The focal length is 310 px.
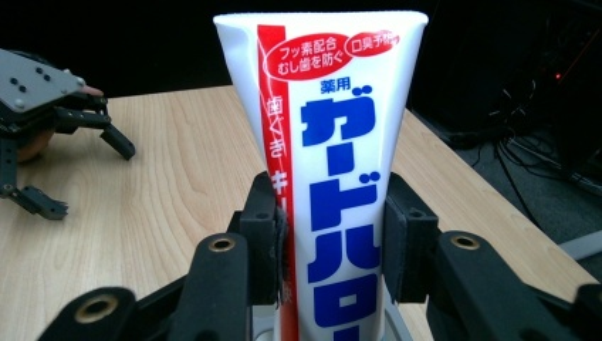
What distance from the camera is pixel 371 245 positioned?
8.5 cm

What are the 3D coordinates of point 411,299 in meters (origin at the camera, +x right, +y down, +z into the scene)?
(0.028, 0.033, 0.078)

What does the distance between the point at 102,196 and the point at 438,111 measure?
1506 mm

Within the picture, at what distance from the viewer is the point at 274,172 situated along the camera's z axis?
3.10 inches

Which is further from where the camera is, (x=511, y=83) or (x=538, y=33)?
(x=511, y=83)

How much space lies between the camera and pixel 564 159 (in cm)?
150.5

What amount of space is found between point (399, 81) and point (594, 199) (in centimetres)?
188.8

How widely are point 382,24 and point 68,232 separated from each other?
1.091ft

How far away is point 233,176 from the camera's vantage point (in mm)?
360

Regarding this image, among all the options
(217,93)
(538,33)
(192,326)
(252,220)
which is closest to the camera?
(192,326)

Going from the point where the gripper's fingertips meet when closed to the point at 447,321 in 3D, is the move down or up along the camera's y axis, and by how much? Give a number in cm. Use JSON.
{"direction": "down", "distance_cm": 2.6}

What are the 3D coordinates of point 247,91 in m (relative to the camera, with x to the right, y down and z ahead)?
(-0.013, -0.019, 0.074)

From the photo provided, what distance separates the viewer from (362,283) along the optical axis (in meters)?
0.088

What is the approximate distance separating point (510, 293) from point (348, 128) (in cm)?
4.7

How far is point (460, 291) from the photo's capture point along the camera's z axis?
0.057m

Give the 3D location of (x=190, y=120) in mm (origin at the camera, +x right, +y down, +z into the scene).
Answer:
(-152, -70, 428)

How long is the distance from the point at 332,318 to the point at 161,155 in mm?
340

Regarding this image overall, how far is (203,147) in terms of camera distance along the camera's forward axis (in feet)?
1.284

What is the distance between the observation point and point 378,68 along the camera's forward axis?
7.4cm

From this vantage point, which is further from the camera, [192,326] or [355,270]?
[355,270]

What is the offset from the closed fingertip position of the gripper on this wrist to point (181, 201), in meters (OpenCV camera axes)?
(-0.136, 0.026, 0.215)

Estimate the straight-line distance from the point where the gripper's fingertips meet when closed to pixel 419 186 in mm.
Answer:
305

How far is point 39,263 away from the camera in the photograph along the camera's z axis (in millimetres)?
263

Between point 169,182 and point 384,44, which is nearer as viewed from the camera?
point 384,44

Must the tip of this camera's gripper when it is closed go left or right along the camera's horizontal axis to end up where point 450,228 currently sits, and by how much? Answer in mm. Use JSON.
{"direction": "right", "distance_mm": 158}

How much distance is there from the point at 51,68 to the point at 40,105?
34 millimetres

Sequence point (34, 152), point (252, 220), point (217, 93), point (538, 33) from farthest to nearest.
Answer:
point (538, 33), point (217, 93), point (34, 152), point (252, 220)
